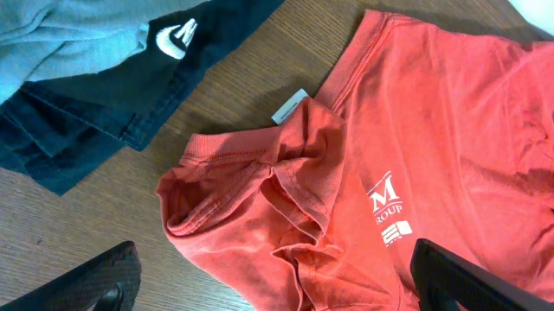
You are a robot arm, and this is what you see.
**If this image were projected onto a see-through screen, is the dark garment near x=64, y=132 on the left or right for viewers behind the screen?**
right

**Does a rightward nudge carry the T-shirt near x=404, y=159 toward the centre or away from the centre of the image?**
away from the centre

**For a grab at the centre of this view, which way should the robot correct to get the white chest logo near x=183, y=34, left or right?**
left

